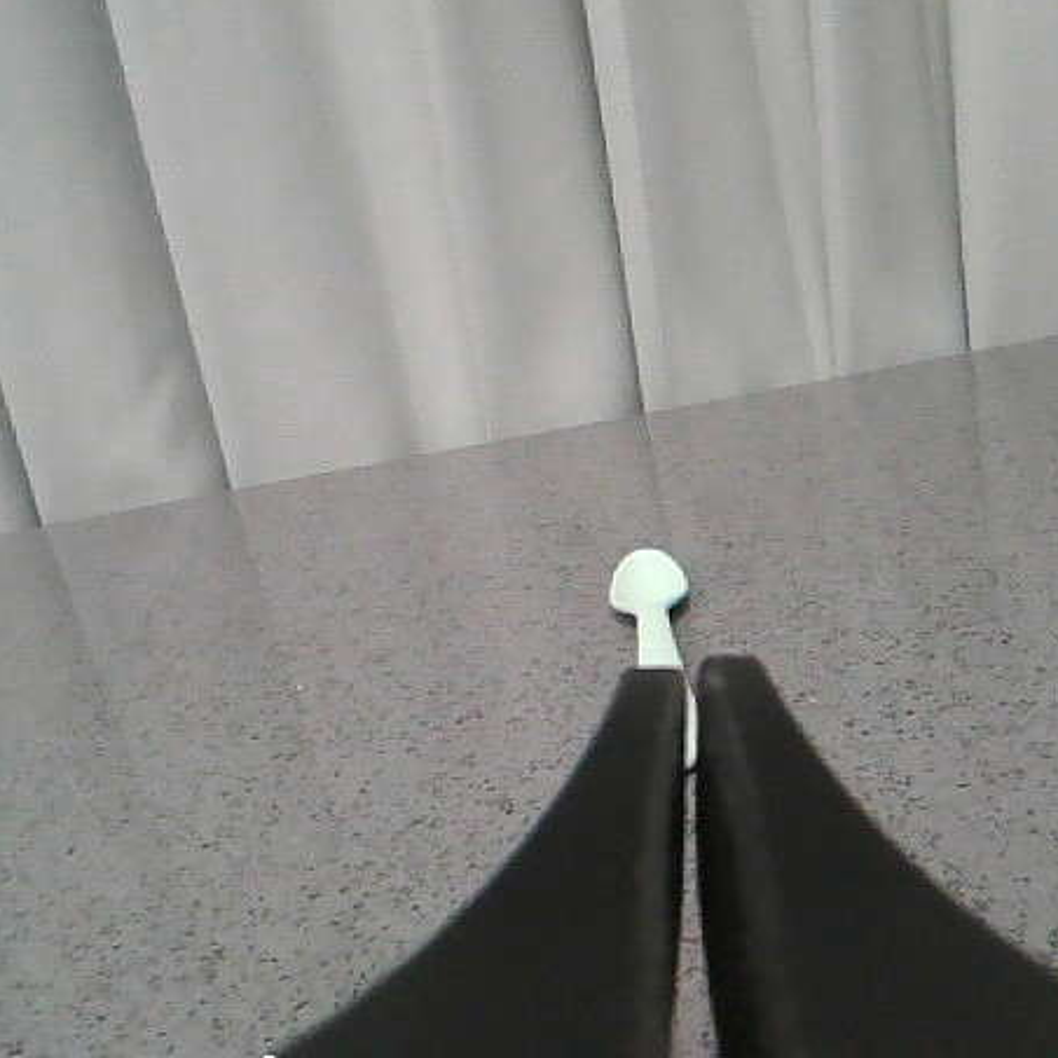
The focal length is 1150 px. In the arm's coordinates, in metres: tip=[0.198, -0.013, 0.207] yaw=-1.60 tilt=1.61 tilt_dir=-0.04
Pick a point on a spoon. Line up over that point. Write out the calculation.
Spoon: at (647, 586)
Where the gripper would land: below the picture
Error right in the picture ≈ -0.029 m
Error up in the picture ≈ 0.326 m
Picture right, in the arm's axes = (cos(yaw), sin(yaw)) = (cos(-1.60), sin(-1.60)) = (-0.029, -1.000)
Picture up, in the arm's axes = (-sin(yaw), cos(yaw)) = (1.000, -0.029)
Move = error right × picture right + error up × picture up = -0.029 × (-0.029, -1.000) + 0.326 × (1.000, -0.029) = (0.327, 0.020) m
New position = tip + move = (0.198, -0.013) + (0.327, 0.020) = (0.525, 0.007) m
Length of the move = √(0.327² + 0.020²) = 0.328 m
Lined up to begin with (within 0.02 m)? 0.328 ≥ 0.02, so no
